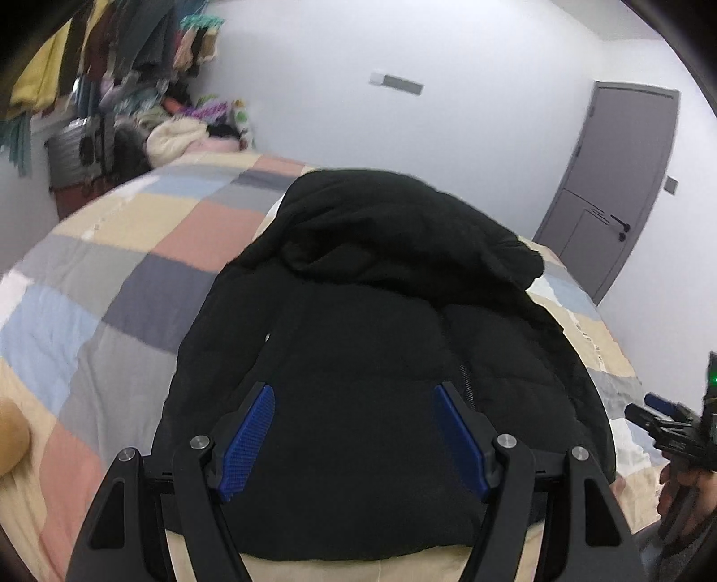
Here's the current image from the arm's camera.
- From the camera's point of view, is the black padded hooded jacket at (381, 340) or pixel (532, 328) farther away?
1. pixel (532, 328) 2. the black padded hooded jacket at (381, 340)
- 1
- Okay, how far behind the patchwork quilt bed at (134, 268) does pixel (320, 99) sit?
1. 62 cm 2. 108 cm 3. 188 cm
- 2
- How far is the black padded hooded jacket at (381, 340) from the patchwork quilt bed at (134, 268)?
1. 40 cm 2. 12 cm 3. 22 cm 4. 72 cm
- 1
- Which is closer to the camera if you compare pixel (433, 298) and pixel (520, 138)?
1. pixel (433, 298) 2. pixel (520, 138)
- 1
